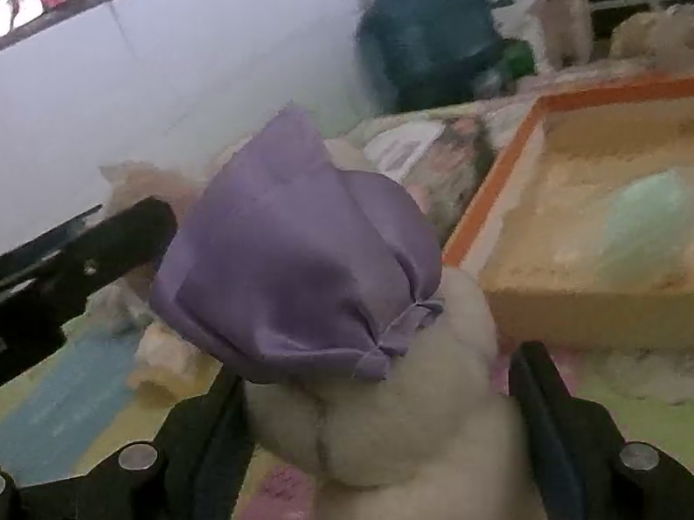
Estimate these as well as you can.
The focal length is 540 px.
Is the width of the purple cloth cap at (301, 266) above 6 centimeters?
No
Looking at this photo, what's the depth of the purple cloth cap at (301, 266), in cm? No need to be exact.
8 centimeters
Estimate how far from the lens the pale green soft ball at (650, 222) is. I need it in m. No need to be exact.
0.21 meters
